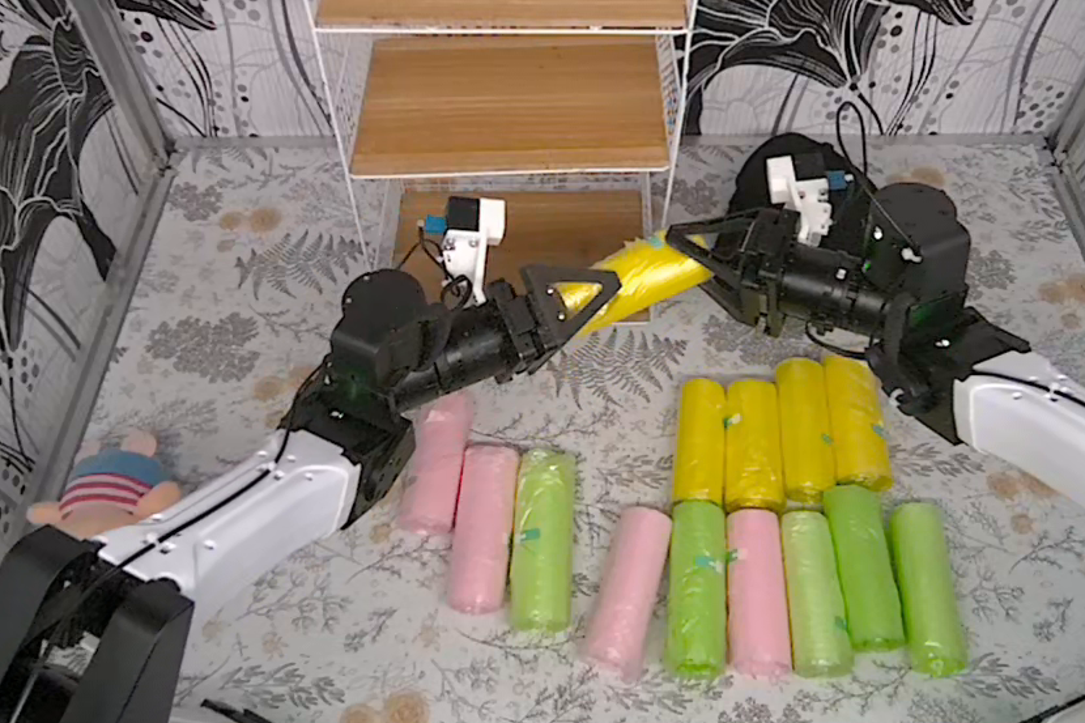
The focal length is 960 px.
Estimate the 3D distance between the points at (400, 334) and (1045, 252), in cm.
83.4
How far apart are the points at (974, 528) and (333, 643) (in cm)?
60.5
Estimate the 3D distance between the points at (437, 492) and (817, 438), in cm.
37.2
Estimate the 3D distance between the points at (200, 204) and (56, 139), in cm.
17.8
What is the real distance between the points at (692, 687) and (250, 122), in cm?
86.1
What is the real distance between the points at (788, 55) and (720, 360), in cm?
39.5
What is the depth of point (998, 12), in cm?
113.5
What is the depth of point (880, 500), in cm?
91.6
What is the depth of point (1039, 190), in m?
1.193
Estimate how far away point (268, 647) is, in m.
0.845
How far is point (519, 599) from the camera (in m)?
0.836
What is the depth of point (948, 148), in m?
1.235
